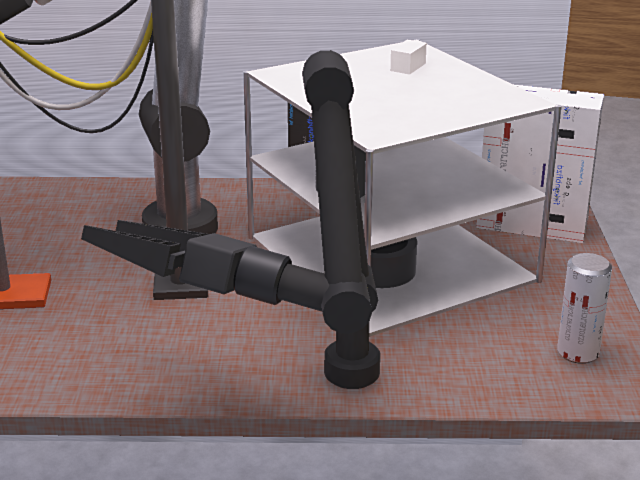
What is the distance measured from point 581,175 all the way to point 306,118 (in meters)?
0.445

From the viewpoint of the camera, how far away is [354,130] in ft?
4.485

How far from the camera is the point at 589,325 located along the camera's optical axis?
1356 millimetres

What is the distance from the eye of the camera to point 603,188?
11.942 feet

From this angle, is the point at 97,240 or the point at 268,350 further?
the point at 268,350

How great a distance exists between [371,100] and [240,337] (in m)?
0.357

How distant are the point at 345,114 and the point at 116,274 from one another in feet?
1.814

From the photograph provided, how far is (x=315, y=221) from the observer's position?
1.719 m

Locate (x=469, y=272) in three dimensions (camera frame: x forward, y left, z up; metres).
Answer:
(1.579, -0.214, -0.047)

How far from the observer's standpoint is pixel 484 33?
201.6 centimetres

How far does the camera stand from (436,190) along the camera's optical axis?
4.978 feet

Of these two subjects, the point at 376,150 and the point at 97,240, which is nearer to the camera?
the point at 97,240

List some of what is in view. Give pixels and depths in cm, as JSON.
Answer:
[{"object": "can", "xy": [584, 307], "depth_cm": 134.4}]

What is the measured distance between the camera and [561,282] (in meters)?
1.566

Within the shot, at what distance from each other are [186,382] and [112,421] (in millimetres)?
105

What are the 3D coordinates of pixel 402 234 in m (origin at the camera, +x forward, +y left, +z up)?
(1.402, -0.105, 0.007)

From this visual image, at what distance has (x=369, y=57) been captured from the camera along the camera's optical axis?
161.4 centimetres

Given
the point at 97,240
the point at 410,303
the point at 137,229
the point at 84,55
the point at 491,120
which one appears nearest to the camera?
the point at 97,240
